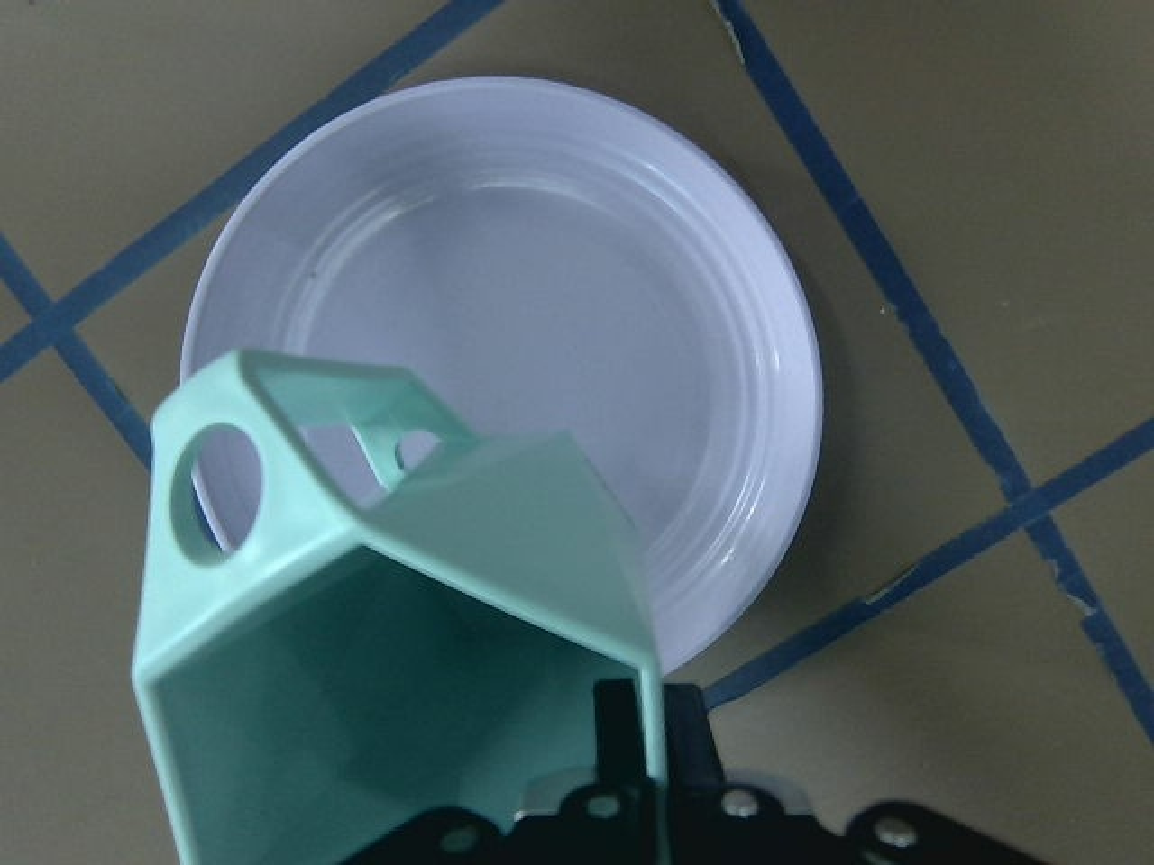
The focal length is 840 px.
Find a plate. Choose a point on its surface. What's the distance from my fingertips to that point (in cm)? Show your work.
Where the fingertips would meet: at (646, 735), depth: about 16.0 cm
Plate: at (523, 242), depth: about 27.2 cm
Ahead = object depth - fingertip depth = 27.2 - 16.0 = 11.2 cm
Right of the fingertips: about -3.1 cm
Down from the fingertips: about -12.0 cm
Straight-line distance = sqrt(ahead^2 + right^2 + down^2) = sqrt(11.2^2 + (-3.1)^2 + (-12.0)^2) = 16.7 cm
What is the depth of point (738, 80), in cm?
26.4
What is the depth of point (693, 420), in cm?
28.0
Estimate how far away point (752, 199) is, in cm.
27.0
